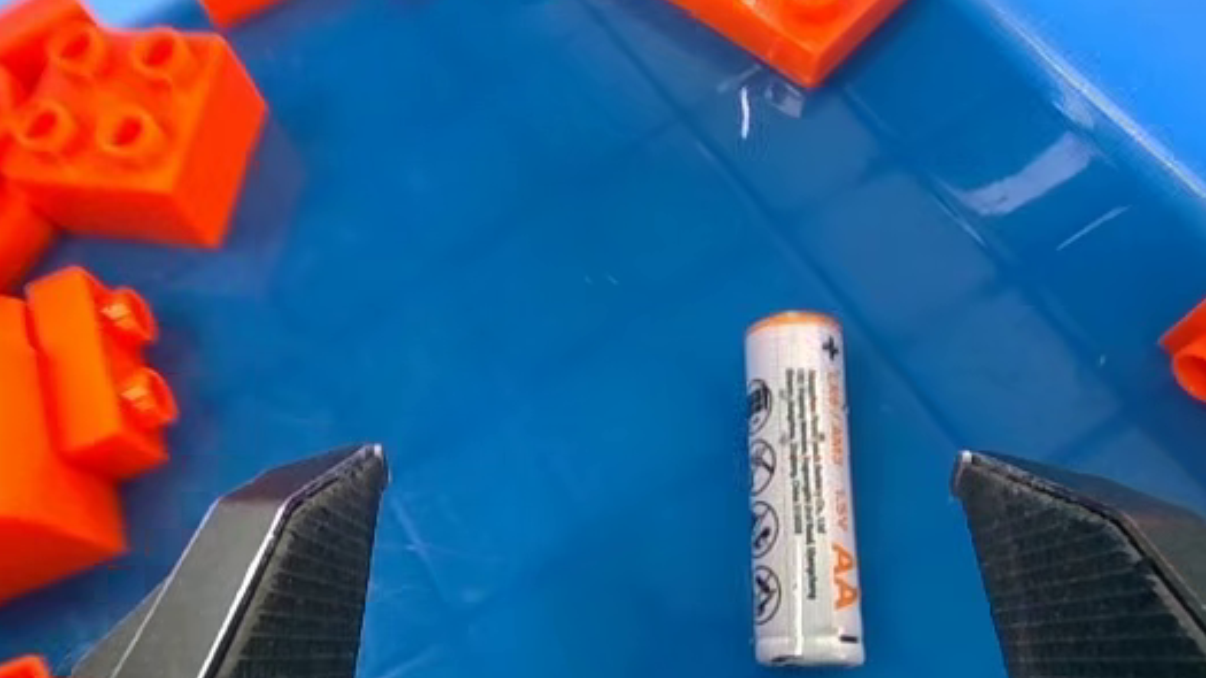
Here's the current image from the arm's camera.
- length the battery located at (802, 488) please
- approximately 5.0 centimetres
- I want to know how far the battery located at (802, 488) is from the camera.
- approximately 12.2 centimetres
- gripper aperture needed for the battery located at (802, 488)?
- approximately 1.3 centimetres
